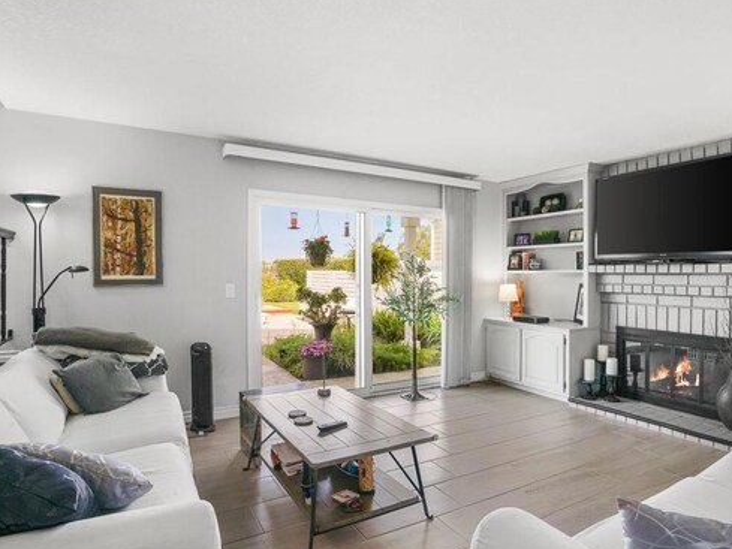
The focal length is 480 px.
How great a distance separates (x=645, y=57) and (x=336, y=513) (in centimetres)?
283

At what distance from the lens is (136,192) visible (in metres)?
3.97

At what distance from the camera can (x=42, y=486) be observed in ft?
4.29

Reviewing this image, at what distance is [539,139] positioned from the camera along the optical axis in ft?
12.9

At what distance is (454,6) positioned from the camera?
6.75 ft

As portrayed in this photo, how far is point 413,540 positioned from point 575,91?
8.99 feet

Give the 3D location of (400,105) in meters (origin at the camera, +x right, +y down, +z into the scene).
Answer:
(0.24, -1.14, 3.23)

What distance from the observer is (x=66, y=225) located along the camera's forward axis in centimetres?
379

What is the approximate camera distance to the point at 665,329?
425 centimetres

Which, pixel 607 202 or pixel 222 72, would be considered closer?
pixel 222 72

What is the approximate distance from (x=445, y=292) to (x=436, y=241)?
605 millimetres

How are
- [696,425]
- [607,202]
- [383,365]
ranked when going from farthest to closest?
[383,365] → [607,202] → [696,425]

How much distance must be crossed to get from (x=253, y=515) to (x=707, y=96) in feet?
12.1

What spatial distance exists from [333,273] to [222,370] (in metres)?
1.42

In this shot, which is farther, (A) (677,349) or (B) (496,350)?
(B) (496,350)

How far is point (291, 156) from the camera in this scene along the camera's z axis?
170 inches

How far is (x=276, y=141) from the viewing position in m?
4.21

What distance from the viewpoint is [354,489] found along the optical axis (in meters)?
2.55

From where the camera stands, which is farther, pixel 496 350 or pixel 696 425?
pixel 496 350

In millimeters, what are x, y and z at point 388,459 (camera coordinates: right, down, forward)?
(160, 1278, 3238)

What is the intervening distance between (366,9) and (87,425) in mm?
2482

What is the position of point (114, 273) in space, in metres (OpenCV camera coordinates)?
(-1.95, -0.01, 3.91)

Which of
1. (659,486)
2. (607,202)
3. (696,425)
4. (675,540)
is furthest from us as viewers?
(607,202)
